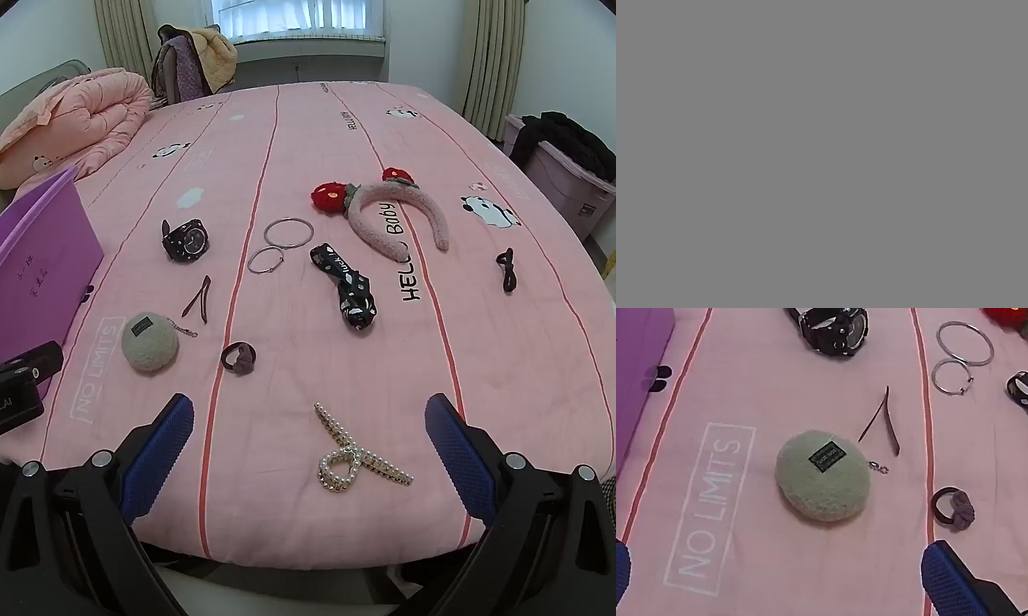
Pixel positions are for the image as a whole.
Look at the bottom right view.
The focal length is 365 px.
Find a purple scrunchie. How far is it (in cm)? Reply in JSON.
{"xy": [953, 507], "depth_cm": 27.7}
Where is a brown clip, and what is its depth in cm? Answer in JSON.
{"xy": [894, 439], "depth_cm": 31.7}
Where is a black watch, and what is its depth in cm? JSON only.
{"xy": [833, 326], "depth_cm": 34.7}
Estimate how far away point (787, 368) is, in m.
0.371
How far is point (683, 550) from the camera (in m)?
0.278
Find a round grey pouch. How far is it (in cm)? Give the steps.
Location: (822, 481)
Edge pixels: (775, 467), (870, 487)
Apparent size = sqrt((870 - 775)^2 + (487 - 467)^2) = 97 px
Physical size: about 7.5 cm
Depth = focal length * physical size / apparent size = 365 * 7.5 / 97 = 28.2 cm
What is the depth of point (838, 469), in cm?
26.5
